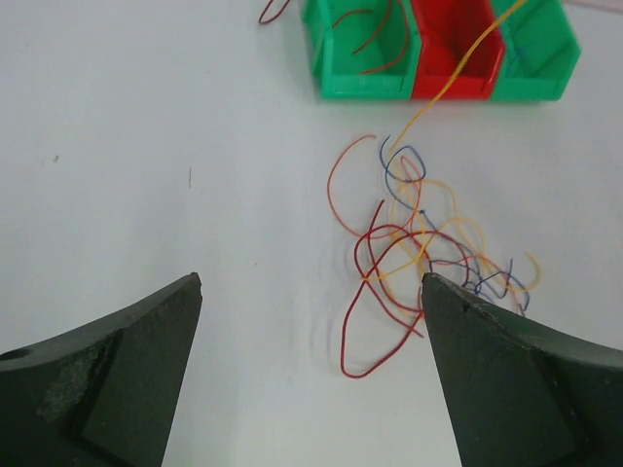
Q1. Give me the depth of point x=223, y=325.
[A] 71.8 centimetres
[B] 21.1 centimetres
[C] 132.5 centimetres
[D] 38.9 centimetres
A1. D

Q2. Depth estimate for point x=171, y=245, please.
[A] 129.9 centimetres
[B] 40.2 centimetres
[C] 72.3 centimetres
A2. B

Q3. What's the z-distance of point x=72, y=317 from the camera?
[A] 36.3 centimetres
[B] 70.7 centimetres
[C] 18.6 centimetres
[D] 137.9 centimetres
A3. A

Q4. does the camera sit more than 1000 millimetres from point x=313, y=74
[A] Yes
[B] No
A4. B

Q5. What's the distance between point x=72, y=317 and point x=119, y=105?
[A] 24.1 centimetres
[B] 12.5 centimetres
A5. A

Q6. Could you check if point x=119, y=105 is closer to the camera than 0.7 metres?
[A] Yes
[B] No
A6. A

